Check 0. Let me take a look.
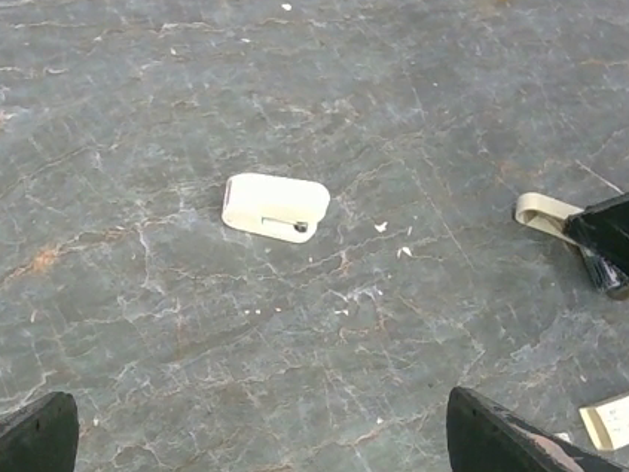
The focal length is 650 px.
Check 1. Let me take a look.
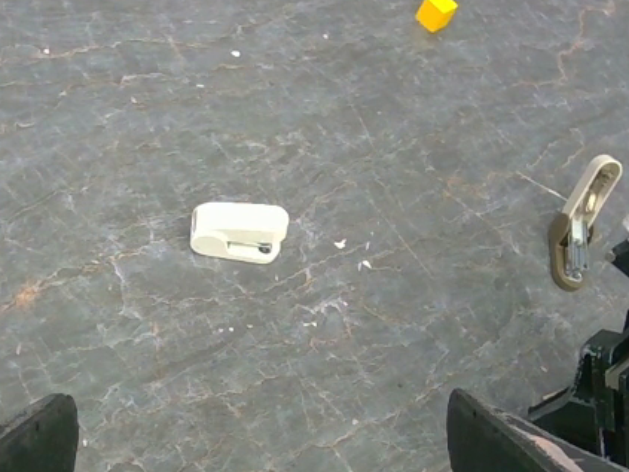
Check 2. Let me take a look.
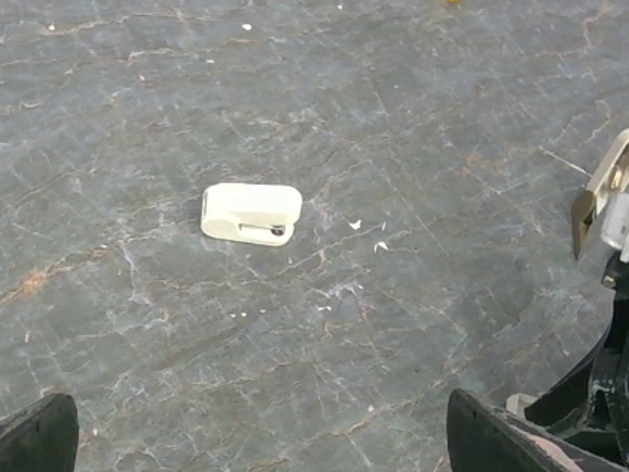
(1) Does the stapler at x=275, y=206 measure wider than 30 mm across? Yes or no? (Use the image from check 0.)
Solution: Yes
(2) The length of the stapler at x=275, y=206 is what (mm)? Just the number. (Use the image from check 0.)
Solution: 67
